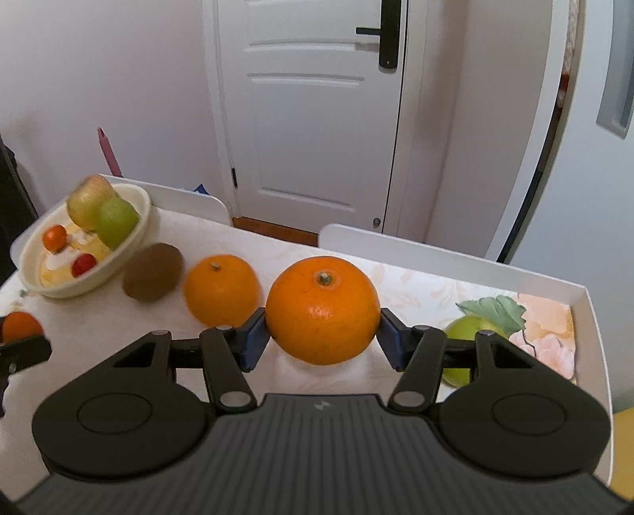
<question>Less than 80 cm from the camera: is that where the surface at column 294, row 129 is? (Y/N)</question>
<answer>N.</answer>
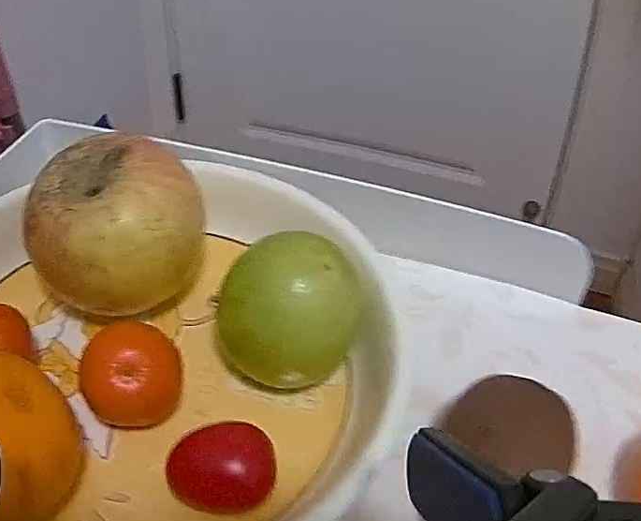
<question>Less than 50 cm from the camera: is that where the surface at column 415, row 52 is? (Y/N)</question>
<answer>N.</answer>
